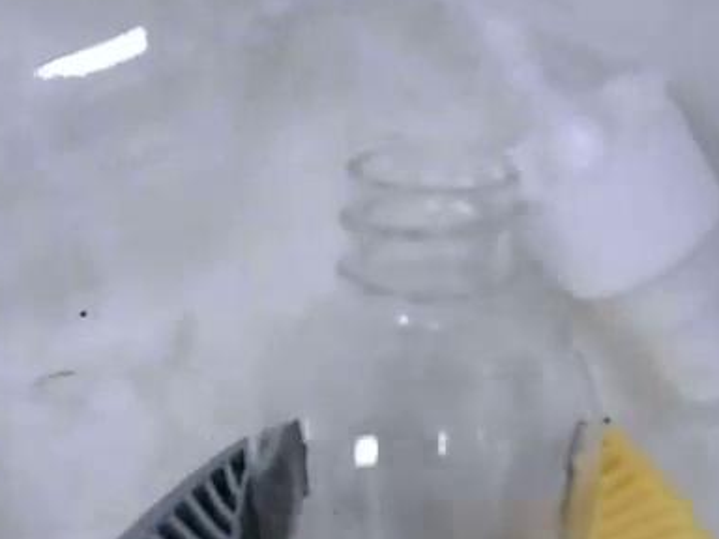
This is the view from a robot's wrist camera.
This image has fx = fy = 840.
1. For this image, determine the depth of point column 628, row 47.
It's about 12.2 centimetres away.
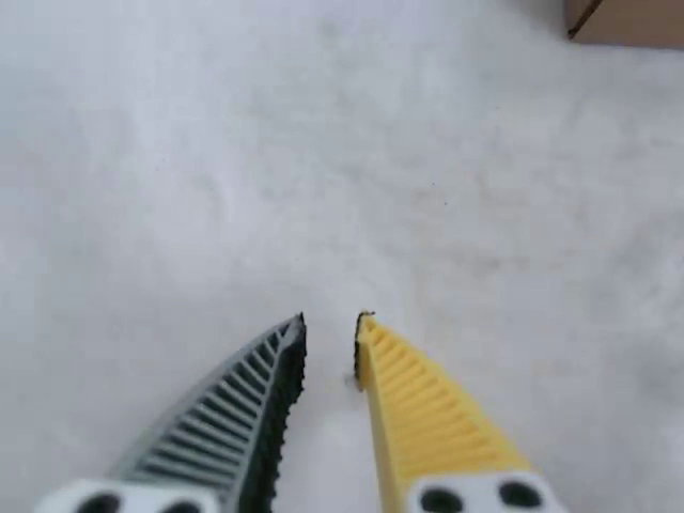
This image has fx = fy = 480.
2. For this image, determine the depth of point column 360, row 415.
It's about 14.4 centimetres away.
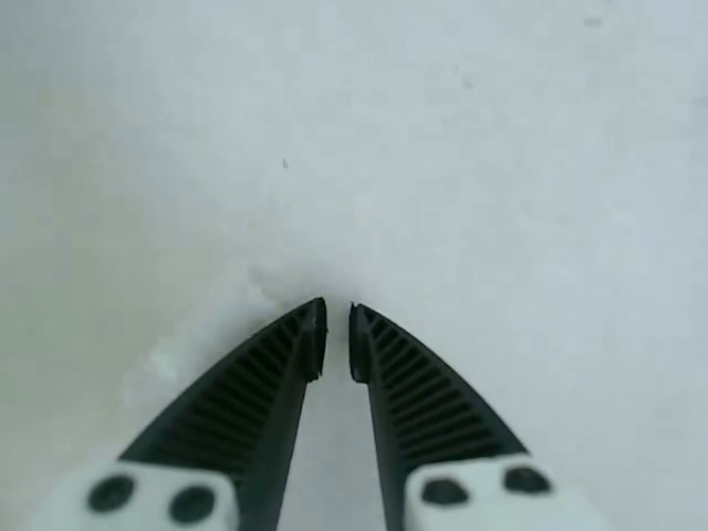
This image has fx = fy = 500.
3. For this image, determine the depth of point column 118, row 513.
It's about 7.2 centimetres away.
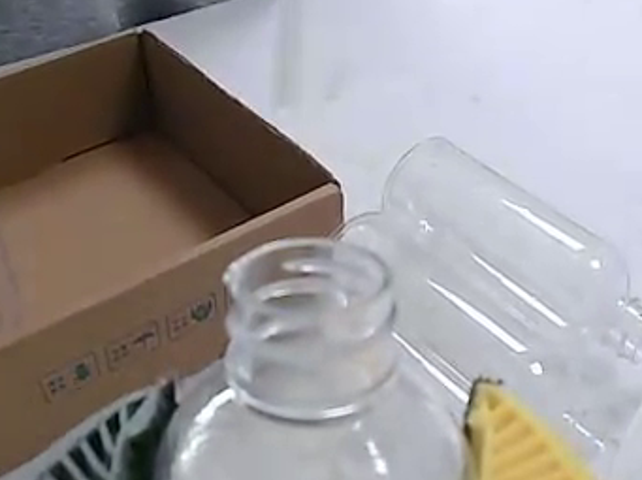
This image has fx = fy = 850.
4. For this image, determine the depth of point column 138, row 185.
It's about 39.4 centimetres away.
